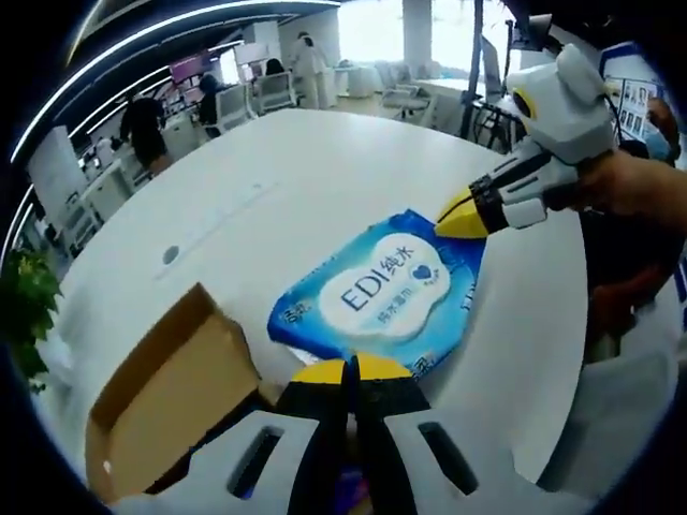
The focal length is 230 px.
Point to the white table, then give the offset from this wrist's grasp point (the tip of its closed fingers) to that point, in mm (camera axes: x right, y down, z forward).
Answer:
(268, 182), offset (-159, -193, 282)

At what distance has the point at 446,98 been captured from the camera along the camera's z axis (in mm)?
1681

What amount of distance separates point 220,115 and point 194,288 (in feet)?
7.609

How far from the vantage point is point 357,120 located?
620 millimetres

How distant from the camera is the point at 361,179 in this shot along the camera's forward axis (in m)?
0.385

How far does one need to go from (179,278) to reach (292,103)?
123.66 inches

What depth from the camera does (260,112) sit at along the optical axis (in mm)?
2338

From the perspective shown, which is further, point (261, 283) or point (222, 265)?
point (222, 265)

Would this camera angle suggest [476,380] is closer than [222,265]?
Yes

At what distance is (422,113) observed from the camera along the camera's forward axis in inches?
84.48

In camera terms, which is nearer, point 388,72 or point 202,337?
point 202,337

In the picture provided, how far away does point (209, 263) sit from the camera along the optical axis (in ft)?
0.932

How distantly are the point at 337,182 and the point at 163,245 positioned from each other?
356 mm

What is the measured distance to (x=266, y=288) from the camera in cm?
25.4

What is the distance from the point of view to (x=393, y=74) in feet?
7.209

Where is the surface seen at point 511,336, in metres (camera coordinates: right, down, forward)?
(0.173, 0.087, 0.190)

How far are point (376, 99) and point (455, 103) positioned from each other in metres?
2.578

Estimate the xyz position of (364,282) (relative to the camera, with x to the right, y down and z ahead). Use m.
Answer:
(0.009, 0.019, 0.163)
